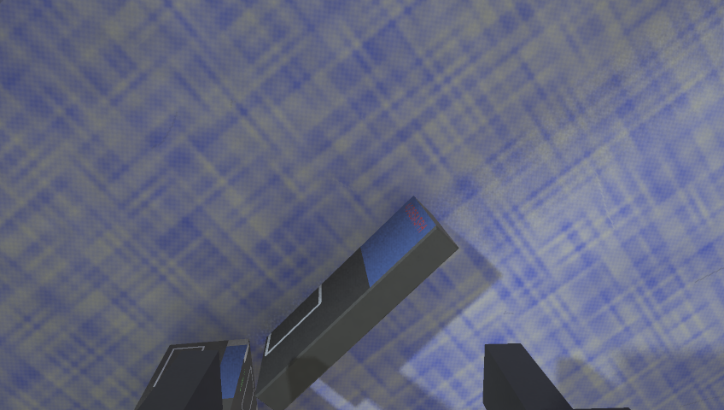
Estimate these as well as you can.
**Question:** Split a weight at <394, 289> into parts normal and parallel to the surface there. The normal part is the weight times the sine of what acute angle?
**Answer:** 90°

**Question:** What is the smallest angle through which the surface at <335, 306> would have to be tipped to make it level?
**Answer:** 90°

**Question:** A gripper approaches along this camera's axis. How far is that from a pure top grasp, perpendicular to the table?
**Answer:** 17°

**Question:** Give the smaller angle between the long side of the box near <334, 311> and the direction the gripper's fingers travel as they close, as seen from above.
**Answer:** 44°

